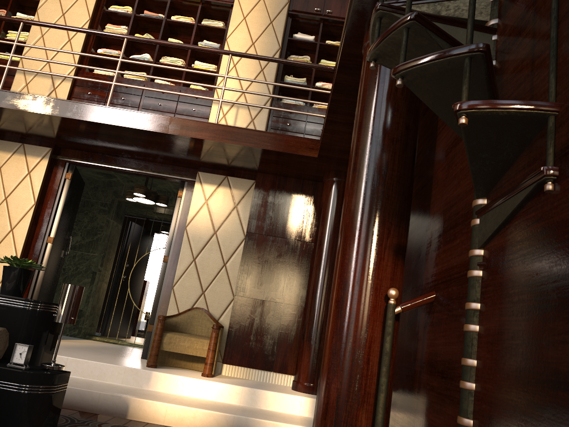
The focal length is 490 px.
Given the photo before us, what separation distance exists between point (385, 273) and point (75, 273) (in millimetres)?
5240

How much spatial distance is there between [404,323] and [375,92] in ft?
3.60

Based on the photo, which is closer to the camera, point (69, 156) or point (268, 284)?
point (268, 284)

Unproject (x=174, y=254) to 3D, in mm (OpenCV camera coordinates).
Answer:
(-1084, 409, 4868)

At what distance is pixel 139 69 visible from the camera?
5.58m

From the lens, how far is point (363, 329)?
1987mm

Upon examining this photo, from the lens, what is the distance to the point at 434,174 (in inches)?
88.0

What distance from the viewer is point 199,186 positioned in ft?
16.1

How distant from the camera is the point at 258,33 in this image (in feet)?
17.5

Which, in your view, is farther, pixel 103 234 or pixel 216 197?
pixel 103 234

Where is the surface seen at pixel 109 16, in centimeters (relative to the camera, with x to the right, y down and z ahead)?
(-200, -225, 563)

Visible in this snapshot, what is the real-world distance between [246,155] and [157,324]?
1653mm

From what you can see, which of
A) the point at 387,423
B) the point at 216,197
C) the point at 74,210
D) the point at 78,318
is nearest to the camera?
the point at 387,423

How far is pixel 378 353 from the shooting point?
77.7 inches

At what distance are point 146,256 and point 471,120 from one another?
5.90 m

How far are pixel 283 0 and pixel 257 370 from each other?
3.90 metres

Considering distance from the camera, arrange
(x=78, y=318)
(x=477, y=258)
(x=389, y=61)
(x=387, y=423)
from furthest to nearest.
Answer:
1. (x=78, y=318)
2. (x=387, y=423)
3. (x=389, y=61)
4. (x=477, y=258)

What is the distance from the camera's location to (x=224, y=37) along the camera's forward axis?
545 cm

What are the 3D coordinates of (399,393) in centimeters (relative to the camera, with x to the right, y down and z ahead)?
(52, 82, 224)

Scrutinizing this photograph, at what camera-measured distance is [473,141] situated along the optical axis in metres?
1.37

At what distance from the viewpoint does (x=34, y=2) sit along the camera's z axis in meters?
5.60

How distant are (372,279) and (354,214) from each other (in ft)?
0.98
